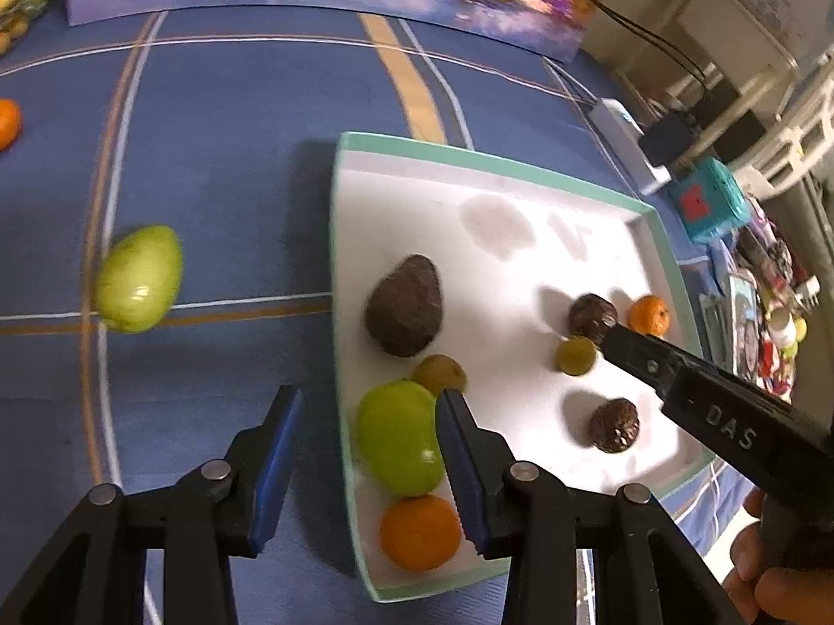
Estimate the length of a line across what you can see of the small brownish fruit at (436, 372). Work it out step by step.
True size ≈ 2.4 cm
Edges: (421, 361), (463, 391)
Size in the image = √((463 - 421)² + (391 - 361)²) = 52 px
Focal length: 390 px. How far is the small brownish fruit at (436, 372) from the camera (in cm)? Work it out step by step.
Distance = focal length · true size / size in the image = 390 · 2.4 / 52 = 18.0 cm
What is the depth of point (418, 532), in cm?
13.5
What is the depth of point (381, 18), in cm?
32.4
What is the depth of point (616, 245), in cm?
28.1
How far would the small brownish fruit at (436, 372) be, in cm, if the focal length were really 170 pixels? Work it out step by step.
Distance = focal length · true size / size in the image = 170 · 2.4 / 52 = 7.8 cm
